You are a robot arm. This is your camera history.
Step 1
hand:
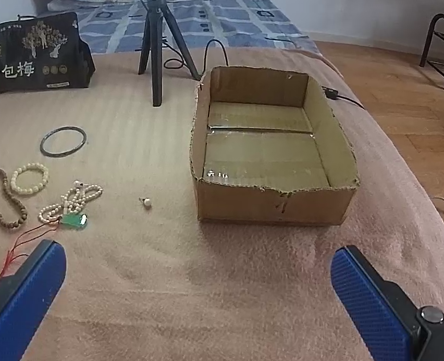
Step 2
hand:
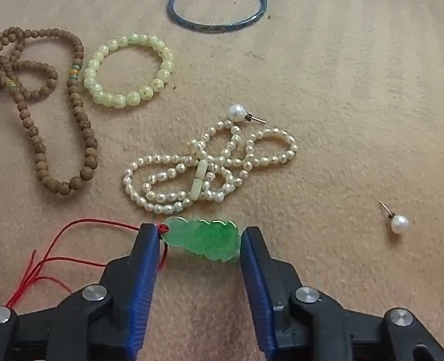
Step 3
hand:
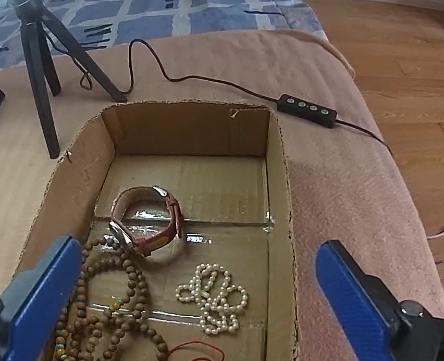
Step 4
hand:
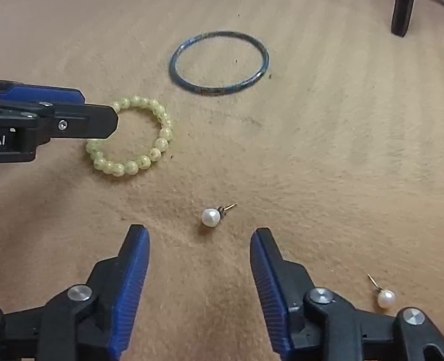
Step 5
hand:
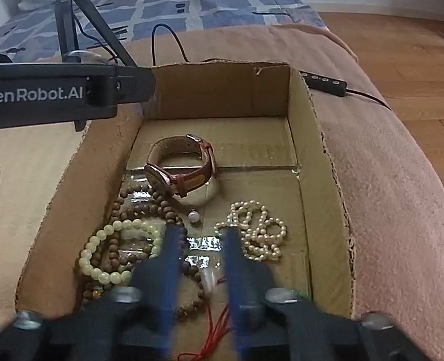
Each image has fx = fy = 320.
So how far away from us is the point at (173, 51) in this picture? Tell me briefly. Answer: Depth: 465 millimetres.
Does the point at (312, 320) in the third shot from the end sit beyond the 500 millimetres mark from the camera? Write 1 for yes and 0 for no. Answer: 0
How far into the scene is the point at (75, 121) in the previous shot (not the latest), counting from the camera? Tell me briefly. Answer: Roughly 145 millimetres.
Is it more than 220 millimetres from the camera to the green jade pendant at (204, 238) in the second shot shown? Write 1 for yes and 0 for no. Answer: 0
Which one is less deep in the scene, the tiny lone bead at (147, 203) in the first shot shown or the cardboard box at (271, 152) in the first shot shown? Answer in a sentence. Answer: The tiny lone bead is nearer.
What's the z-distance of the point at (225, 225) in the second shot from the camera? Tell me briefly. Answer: 127 millimetres or so.
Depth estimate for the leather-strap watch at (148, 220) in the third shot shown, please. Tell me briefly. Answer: Depth: 266 millimetres.
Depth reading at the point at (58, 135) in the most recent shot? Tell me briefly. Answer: About 340 millimetres.
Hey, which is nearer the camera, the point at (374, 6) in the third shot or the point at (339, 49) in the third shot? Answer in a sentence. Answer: The point at (339, 49) in the third shot sits closer.
